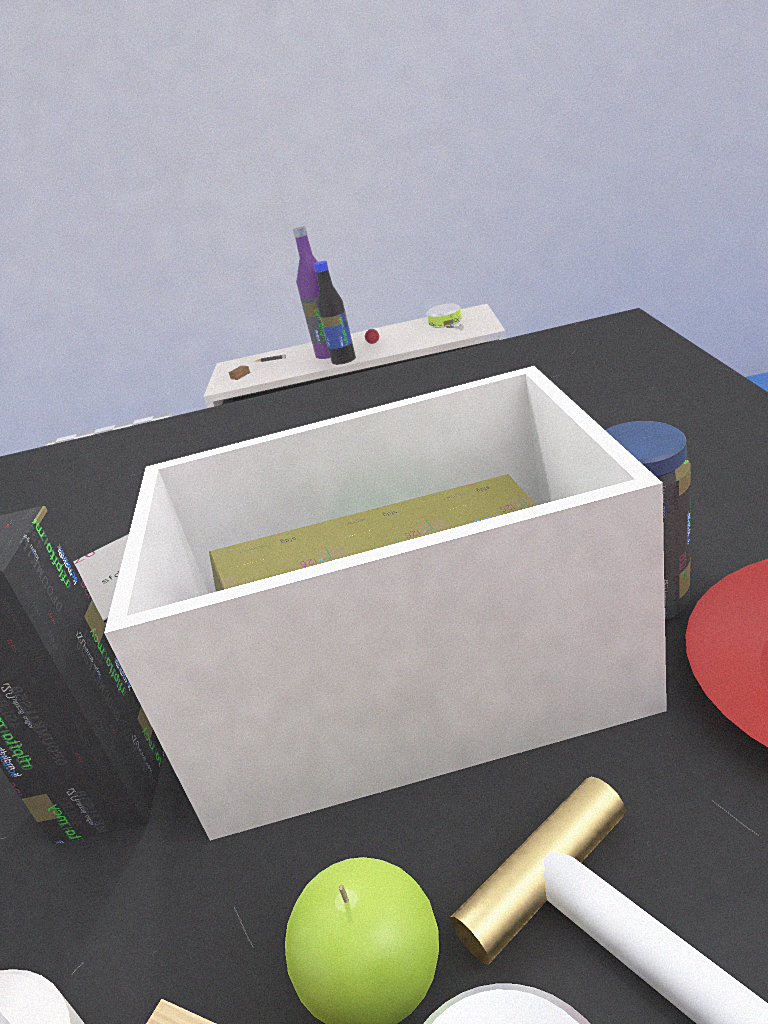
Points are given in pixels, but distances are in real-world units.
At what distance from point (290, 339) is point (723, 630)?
241.0 cm

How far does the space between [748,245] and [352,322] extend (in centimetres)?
143.4

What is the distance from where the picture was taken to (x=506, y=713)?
1.507ft

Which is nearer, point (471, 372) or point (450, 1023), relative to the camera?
point (450, 1023)

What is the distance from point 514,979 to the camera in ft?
1.195

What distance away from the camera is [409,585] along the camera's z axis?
1.317ft

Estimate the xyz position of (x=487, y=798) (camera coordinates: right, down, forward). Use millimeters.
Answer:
(62, 173, 454)

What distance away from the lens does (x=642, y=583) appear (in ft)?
1.404

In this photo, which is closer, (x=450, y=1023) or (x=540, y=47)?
(x=450, y=1023)

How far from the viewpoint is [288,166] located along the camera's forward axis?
245.6cm

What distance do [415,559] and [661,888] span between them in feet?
0.692

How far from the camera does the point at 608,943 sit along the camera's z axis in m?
0.354

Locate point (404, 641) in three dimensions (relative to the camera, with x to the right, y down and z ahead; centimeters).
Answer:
(1.1, 7.2, 41.9)

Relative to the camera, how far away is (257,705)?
16.67 inches

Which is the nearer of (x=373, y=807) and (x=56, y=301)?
(x=373, y=807)

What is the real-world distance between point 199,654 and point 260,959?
6.47 inches

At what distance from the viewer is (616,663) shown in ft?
1.492
